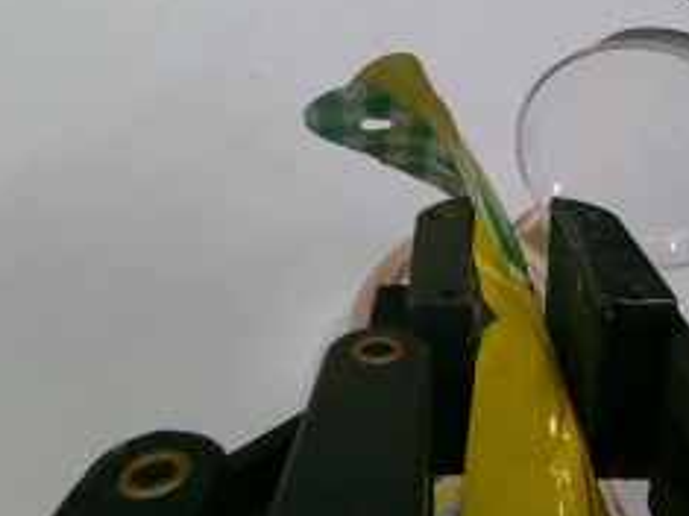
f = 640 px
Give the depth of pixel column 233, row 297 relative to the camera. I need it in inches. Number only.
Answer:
12
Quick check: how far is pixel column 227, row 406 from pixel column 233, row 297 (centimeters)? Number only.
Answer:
5
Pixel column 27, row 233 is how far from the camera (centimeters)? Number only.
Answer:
29
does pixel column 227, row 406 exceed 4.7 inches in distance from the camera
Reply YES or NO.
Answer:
YES
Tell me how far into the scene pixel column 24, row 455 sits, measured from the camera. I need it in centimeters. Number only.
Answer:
26
